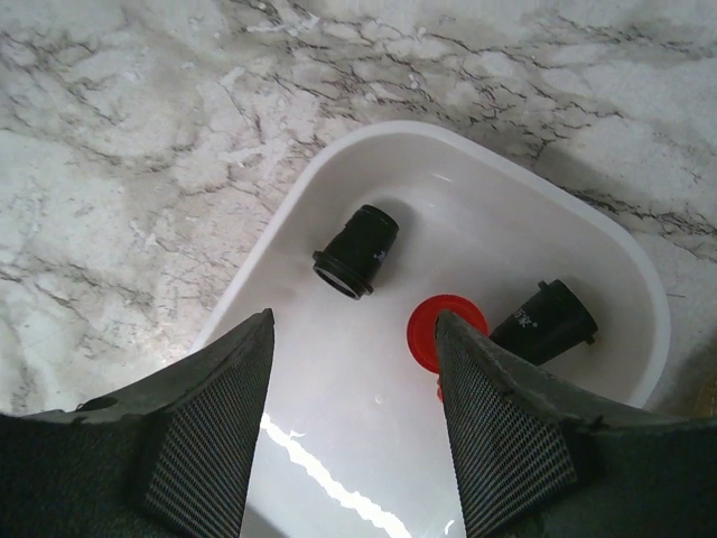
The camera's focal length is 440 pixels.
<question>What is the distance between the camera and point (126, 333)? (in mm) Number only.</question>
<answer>270</answer>
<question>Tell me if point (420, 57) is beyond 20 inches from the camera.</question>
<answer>no</answer>
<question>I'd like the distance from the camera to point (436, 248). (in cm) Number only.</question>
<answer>24.3</answer>
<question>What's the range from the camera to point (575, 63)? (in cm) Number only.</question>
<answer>24.2</answer>
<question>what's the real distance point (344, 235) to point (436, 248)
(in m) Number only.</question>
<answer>0.054</answer>
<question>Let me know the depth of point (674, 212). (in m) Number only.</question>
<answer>0.227</answer>
